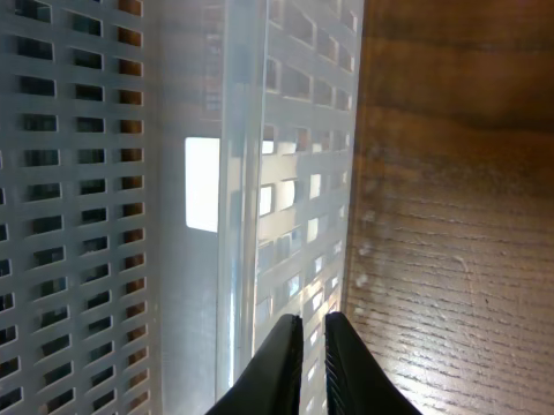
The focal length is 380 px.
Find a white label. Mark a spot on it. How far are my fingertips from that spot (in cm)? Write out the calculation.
Where the fingertips would meet: pixel (306, 343), depth ≈ 9.5 cm
White label: pixel (201, 182), depth ≈ 17.9 cm
Ahead = object depth - fingertip depth = 17.9 - 9.5 = 8.4 cm
Right of the fingertips ≈ -5.0 cm
Down from the fingertips ≈ -4.6 cm
Straight-line distance = √(ahead² + right² + down²) = √(8.4² + (-5.0)² + (-4.6)²) = 10.8 cm
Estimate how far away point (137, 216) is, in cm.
18.9
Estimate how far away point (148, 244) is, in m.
0.20
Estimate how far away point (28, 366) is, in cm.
15.0
